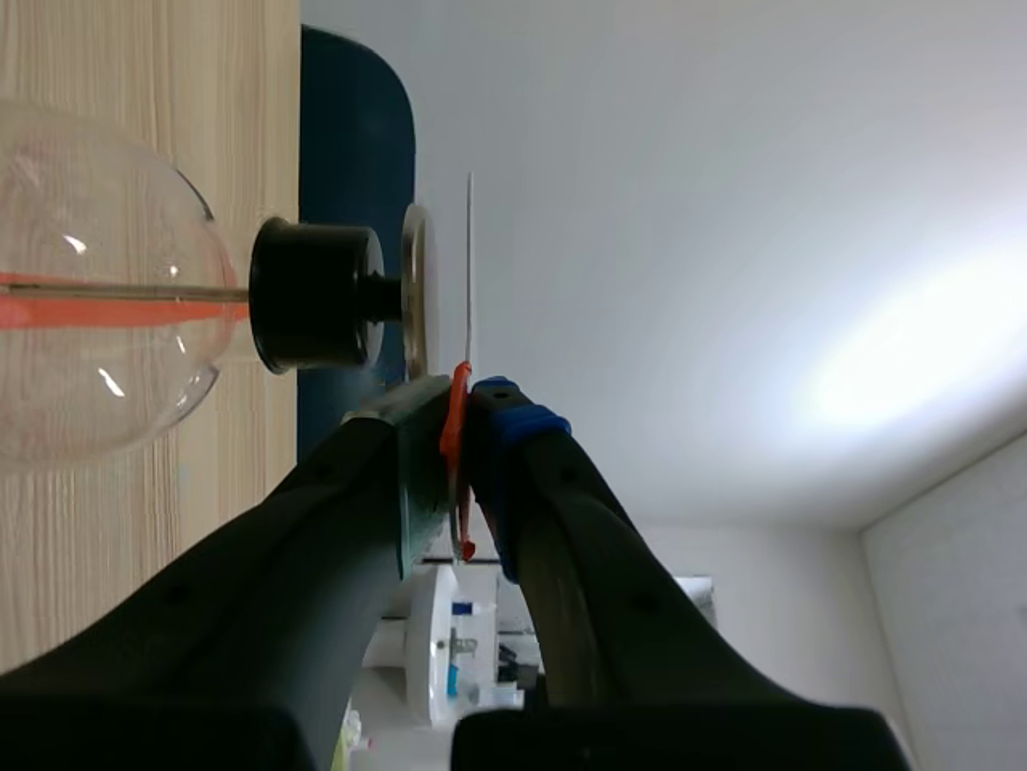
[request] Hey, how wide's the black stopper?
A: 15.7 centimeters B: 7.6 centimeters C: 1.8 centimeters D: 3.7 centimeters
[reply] D
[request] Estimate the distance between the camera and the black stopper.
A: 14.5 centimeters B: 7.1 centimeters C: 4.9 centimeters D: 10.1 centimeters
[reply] A
